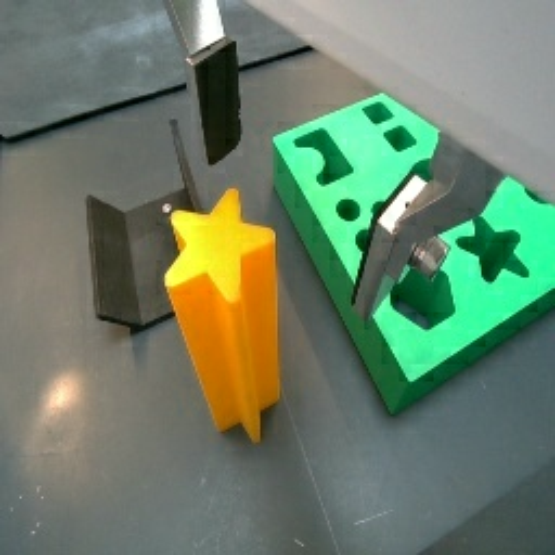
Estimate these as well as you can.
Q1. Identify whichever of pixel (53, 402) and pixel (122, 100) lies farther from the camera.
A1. pixel (122, 100)

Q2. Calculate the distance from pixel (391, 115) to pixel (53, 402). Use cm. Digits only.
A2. 39

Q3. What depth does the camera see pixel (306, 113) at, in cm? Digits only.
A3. 46

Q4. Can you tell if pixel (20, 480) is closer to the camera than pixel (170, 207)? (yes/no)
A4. Yes

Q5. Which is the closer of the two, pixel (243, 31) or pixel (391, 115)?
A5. pixel (391, 115)

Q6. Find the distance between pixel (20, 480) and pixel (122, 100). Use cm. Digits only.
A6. 37

